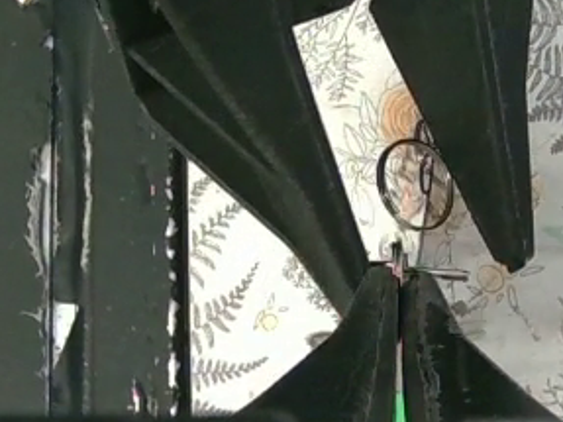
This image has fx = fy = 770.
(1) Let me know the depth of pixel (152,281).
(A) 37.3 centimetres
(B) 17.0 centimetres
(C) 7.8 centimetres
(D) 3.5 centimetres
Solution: A
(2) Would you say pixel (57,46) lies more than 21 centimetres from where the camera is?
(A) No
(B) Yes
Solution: B
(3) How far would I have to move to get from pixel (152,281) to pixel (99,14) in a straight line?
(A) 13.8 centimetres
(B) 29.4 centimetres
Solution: A
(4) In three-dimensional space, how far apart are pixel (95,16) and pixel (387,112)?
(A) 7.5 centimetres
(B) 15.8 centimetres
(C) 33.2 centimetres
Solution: B
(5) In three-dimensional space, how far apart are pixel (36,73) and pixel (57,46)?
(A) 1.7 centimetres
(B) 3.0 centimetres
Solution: A
